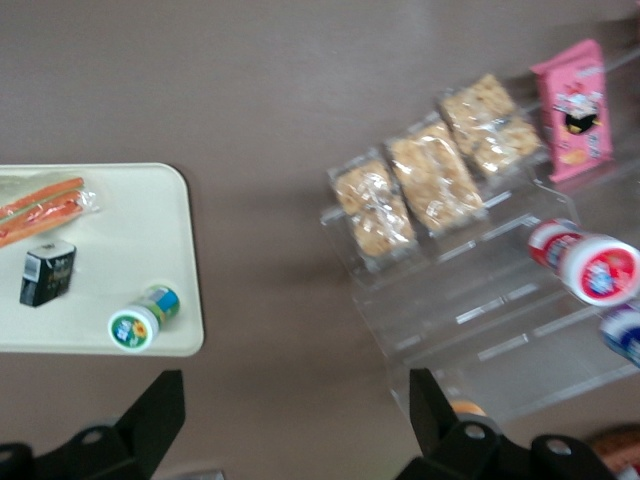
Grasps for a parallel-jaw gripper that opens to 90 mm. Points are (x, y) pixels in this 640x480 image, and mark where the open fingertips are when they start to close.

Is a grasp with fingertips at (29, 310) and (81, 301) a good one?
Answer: No

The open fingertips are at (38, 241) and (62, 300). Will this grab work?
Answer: No

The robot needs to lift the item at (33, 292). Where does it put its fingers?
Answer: [[21, 272], [81, 264]]

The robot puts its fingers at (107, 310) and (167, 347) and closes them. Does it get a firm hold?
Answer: Yes

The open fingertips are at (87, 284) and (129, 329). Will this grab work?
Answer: No

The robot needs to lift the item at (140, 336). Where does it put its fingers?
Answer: [[120, 298], [164, 340]]

